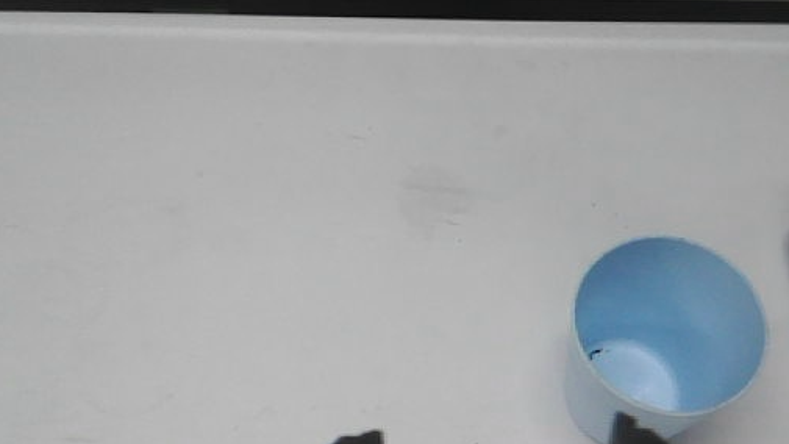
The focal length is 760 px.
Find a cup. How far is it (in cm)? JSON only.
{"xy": [669, 333], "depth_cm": 35.9}
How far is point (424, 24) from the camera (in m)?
0.466
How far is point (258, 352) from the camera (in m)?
0.362
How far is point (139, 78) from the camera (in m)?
0.433
